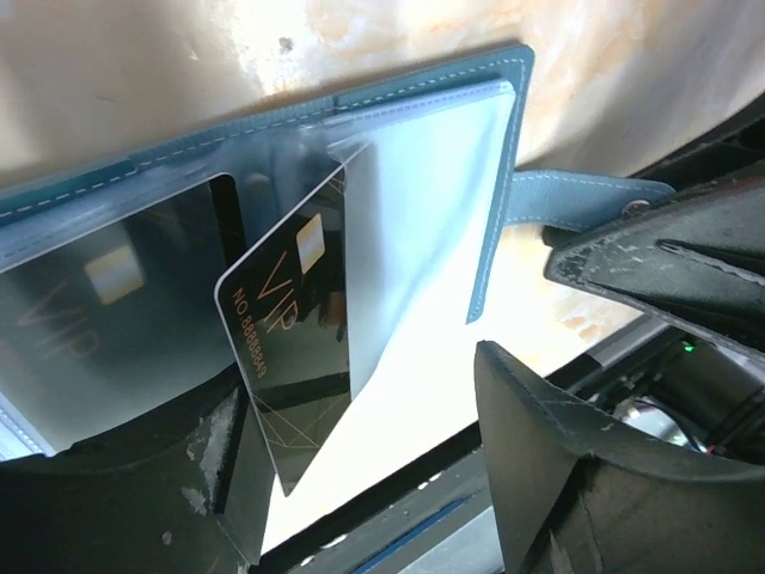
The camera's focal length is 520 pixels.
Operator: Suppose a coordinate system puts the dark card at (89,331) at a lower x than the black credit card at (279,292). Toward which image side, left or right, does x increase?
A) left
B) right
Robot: B) right
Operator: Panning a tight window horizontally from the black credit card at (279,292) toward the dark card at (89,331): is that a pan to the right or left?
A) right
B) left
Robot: B) left
